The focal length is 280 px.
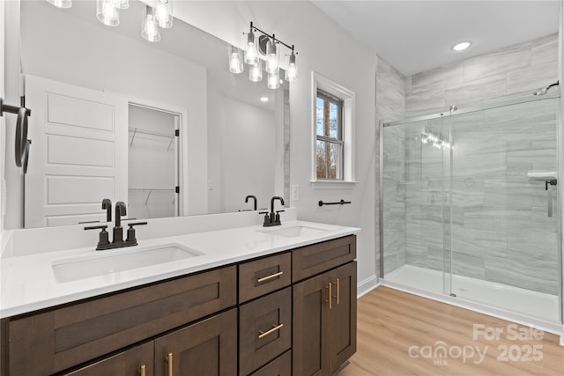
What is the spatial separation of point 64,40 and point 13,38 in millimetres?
185

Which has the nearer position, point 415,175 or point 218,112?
point 218,112

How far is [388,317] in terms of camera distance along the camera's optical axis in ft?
7.66

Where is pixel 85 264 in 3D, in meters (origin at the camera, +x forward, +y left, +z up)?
(1.01, 0.72, -0.28)

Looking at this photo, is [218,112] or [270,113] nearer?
[218,112]

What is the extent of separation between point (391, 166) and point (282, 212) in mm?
1814

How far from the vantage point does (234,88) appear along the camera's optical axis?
5.75 ft

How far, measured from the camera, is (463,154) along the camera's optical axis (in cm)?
293

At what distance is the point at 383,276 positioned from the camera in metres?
3.16

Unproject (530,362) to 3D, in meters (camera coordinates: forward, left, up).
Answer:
(1.76, -1.59, -1.11)

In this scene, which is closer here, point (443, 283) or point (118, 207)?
point (118, 207)

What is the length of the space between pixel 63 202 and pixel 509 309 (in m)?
3.23

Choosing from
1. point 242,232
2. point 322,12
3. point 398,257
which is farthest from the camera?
point 398,257

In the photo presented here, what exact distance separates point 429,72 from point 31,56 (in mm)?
3915

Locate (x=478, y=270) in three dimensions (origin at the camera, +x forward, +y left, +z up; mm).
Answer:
(3025, -2163, -910)

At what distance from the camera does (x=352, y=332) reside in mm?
1617

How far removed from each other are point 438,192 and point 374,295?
4.41 ft

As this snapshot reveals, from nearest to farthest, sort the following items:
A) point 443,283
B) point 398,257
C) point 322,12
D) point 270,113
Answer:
point 270,113 → point 322,12 → point 443,283 → point 398,257

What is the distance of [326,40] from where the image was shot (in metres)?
2.44

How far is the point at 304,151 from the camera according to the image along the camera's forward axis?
2238 millimetres

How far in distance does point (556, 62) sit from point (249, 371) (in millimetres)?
3744

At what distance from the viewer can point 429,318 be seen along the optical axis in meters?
2.32

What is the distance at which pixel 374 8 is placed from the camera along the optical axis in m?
2.35
